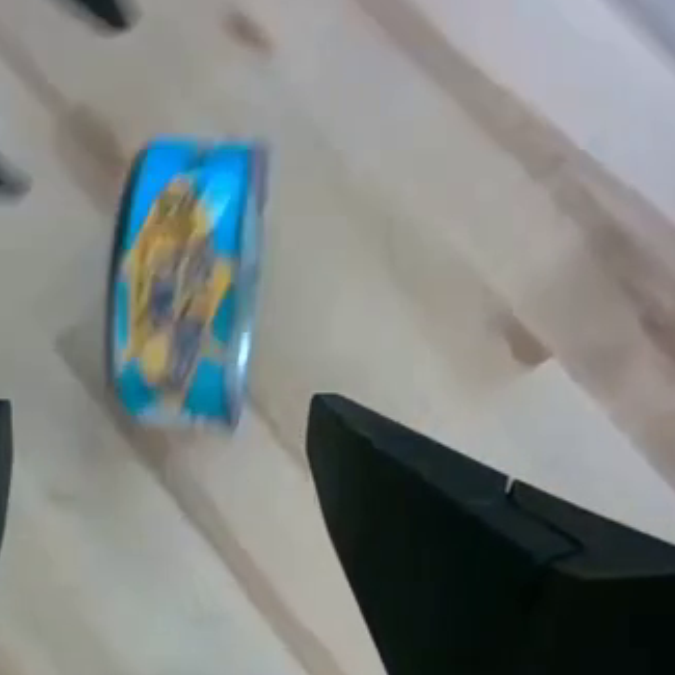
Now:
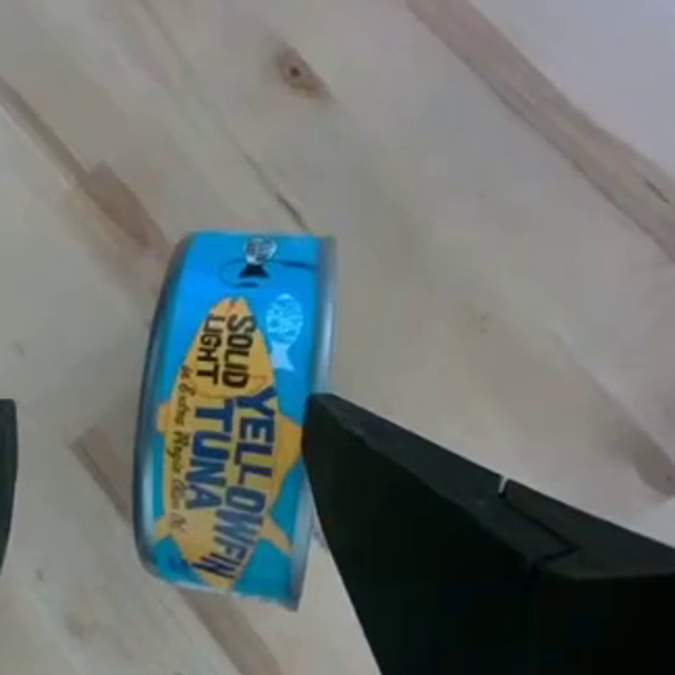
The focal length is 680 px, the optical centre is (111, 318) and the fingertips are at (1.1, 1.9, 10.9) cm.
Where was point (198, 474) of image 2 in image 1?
[155, 308]
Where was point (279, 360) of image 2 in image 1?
[212, 223]
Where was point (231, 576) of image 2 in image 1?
[182, 390]
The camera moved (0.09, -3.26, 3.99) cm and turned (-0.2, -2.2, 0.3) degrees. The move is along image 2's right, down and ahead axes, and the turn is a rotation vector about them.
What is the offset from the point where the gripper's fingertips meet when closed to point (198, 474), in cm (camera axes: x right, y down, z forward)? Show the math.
Match in image 1: (155, 308)
Lens distortion: small
With the camera's turn undone = (155, 308) rotated by (0.2, 2.2, -0.3) degrees = (181, 305)
Parallax in y = 305 - 474 = -169 px
Pixels from centre = 305 - 318 = -13 px
Depth = (focal length · move down - pixels from centre · move ahead) / parallax = (680 · (-3.26) - (-13) · 3.99) / (-169) = (-2216.8 - (-51.87)) / (-169) = -2164.93 / (-169) = 12.8 cm
Right of the camera = (x - centre x) · depth / focal length = (198 - 111) · 12.8 / 680 = 1.6 cm
Down from the camera = (y - centre y) · depth / focal length = (474 - 318) · 12.8 / 680 = 2.9 cm
From the fingertips = (right, down, depth) - fingertips = (1.6, 2.9, 12.8) - (1.1, 1.9, 10.9) = (0.5, 1.0, 1.9) cm
Between the fingers? maybe
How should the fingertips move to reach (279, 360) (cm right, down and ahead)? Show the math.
Match in image 1: (212, 223)
Lens distortion: small
With the camera's turn undone = (212, 223) rotated by (0.2, 2.2, -0.3) degrees = (238, 219)
Parallax in y = 219 - 360 = -141 px
Pixels from centre = 219 - 318 = -99 px
Depth = (focal length · move down - pixels from centre · move ahead) / parallax = (680 · (-3.26) - (-99) · 3.99) / (-141) = (-2216.8 - (-395.01)) / (-141) = -1821.79 / (-141) = 12.9 cm
Right of the camera = (x - centre x) · depth / focal length = (279 - 111) · 12.9 / 680 = 3.2 cm
Down from the camera = (y - centre y) · depth / focal length = (360 - 318) · 12.9 / 680 = 0.8 cm
From the fingertips = (right, down, depth) - fingertips = (3.2, 0.8, 12.9) - (1.1, 1.9, 10.9) = (2.1, -1.1, 2.0) cm
Between the fingers? no
